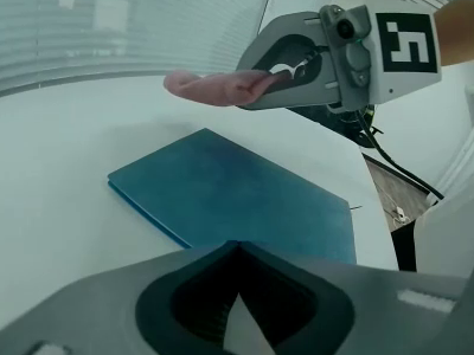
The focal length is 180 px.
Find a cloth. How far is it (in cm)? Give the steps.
Pixel: (206, 88)
Edges: (222, 74), (222, 106)
Apparent span = 106 - 74 = 32 px
Actual span ≈ 2.7 cm
Depth = focal length * actual span / apparent span = 180 * 2.7 / 32 = 15.2 cm
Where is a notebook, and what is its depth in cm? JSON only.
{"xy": [234, 200], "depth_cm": 15.4}
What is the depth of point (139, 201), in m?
0.123
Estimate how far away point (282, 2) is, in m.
0.897
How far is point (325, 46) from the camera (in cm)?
14.2
